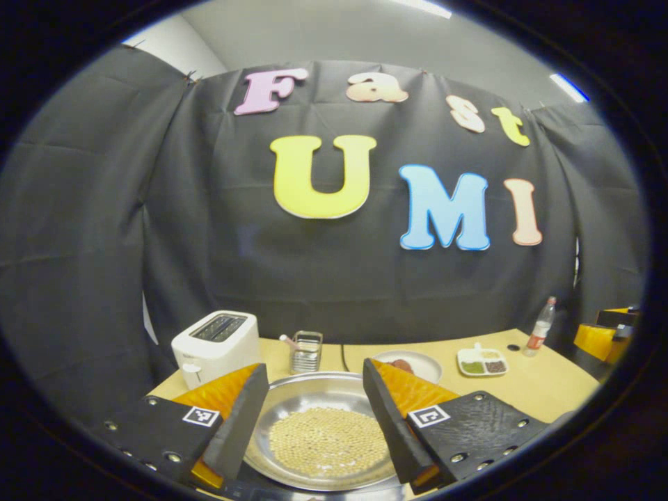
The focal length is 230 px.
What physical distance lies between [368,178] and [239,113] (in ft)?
1.981

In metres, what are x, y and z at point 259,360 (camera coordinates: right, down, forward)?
(-0.199, 0.344, 0.521)

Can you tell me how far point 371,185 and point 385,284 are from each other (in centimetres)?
37.0

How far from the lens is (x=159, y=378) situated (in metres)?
0.587

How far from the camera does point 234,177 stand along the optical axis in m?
0.676

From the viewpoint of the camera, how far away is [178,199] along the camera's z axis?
2.170 ft

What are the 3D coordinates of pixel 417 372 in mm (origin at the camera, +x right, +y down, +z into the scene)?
(238, 374, 493)

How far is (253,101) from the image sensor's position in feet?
2.207

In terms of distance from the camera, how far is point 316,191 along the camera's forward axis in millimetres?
695

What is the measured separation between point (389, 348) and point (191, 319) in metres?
0.738

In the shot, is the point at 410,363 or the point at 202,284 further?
the point at 202,284

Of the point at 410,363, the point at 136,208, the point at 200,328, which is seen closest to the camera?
the point at 200,328

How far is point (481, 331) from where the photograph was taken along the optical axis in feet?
2.459

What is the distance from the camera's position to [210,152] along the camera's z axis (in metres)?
0.670

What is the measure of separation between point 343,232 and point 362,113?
0.534 meters

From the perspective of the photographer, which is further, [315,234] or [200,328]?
[315,234]

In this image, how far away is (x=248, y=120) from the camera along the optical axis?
67.5 cm

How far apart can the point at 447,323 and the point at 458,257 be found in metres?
0.292

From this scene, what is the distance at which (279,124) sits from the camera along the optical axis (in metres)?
0.681

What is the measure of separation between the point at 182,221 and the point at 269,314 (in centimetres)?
49.6

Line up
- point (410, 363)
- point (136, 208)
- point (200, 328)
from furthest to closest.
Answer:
1. point (136, 208)
2. point (410, 363)
3. point (200, 328)

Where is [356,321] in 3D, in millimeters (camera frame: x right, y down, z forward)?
(80, 273, 717)

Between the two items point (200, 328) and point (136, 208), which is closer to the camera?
point (200, 328)
